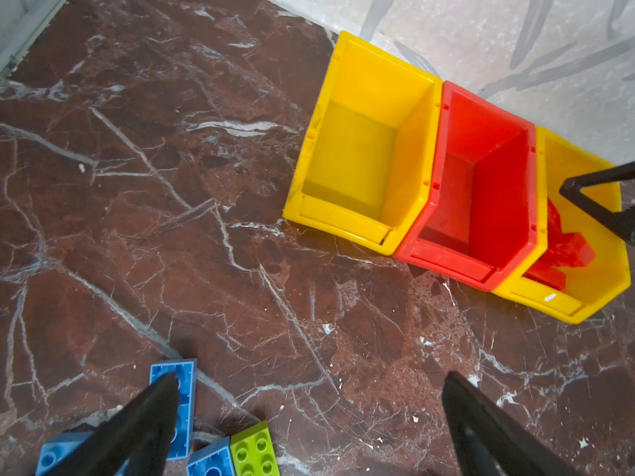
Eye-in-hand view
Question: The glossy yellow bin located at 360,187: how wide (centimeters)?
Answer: roughly 12.1 centimeters

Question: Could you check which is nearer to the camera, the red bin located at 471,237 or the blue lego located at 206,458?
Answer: the blue lego

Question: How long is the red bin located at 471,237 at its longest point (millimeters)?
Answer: roughly 184 millimeters

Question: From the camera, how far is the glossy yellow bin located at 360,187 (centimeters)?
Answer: roughly 31.9 centimeters

